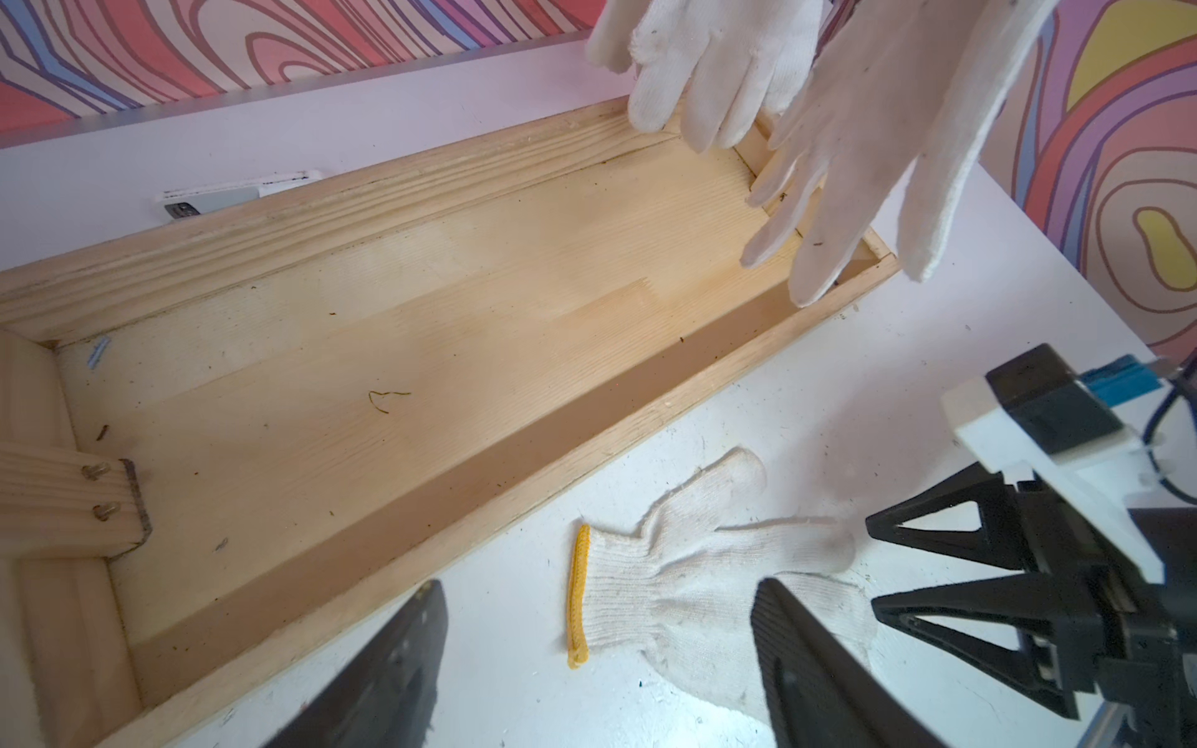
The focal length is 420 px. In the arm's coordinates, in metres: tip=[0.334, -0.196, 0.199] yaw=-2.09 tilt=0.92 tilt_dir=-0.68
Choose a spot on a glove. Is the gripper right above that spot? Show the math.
Glove: at (663, 588)
Spot straight below the gripper: (539, 585)
Gap right in the image ≈ 0.080 m
Gap up in the image ≈ -0.001 m
Image right, in the arm's axes = (cos(yaw), sin(yaw)) = (cos(-2.09), sin(-2.09)) = (-0.496, -0.868)
Image up, in the arm's axes = (-sin(yaw), cos(yaw)) = (0.868, -0.496)
Move = gap right × image right + gap up × image up = 0.080 × (-0.496, -0.868) + (-0.001) × (0.868, -0.496) = (-0.041, -0.069) m
Target = tip + move = (0.334, -0.196) + (-0.041, -0.069) = (0.293, -0.265) m
Length of the move = √((-0.041)² + (-0.069)²) = 0.080 m
Lined up (within 0.02 m)? 0.080 ≥ 0.02, so no
